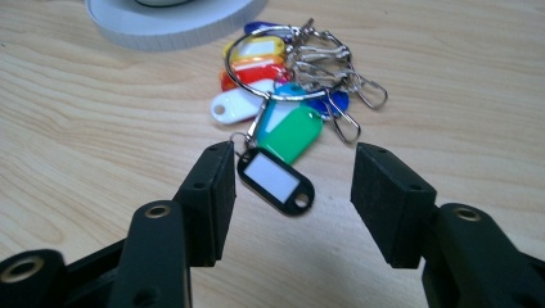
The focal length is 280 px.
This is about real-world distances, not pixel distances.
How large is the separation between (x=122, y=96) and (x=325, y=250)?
172 millimetres

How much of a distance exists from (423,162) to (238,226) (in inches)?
4.24

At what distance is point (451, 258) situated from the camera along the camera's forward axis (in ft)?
0.199

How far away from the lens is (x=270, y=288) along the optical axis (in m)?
0.126

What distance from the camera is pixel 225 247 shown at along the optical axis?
0.137m

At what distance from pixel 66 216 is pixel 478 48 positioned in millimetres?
292

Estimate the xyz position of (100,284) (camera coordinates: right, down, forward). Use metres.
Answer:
(-0.038, 0.029, 0.062)

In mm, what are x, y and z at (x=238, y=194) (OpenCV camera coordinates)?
(-18, 22, 152)

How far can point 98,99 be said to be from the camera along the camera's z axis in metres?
0.199

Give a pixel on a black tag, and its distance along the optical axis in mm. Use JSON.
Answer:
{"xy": [276, 180], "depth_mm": 148}

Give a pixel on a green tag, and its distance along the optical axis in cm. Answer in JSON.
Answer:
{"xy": [292, 135], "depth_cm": 16.0}

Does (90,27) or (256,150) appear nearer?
(256,150)

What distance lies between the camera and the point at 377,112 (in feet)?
0.576

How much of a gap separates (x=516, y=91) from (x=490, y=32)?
2.47 inches

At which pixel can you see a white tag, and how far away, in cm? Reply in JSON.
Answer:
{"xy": [234, 105], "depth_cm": 17.4}

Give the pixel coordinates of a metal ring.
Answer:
(283,96)

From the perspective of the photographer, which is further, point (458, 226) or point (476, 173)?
point (476, 173)

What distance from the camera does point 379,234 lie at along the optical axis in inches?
3.42

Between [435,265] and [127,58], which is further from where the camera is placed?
[127,58]

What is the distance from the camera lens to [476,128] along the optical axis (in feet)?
0.540

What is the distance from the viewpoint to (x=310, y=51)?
0.207 metres
